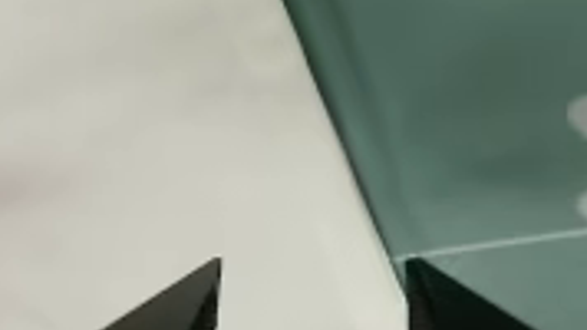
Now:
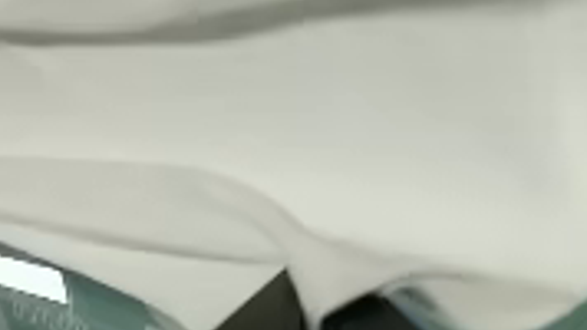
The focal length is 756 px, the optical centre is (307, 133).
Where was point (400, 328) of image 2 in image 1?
on the gripper
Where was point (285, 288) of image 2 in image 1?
on the gripper
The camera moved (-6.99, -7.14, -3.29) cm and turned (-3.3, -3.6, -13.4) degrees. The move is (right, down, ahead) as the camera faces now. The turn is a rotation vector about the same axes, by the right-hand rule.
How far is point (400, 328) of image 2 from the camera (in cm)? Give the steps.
Same point in image 1: it moves with the camera, so can't triangulate
Depth ≈ 14.8 cm
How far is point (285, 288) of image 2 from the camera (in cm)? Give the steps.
Same point in image 1: it moves with the camera, so can't triangulate
Depth ≈ 17.2 cm
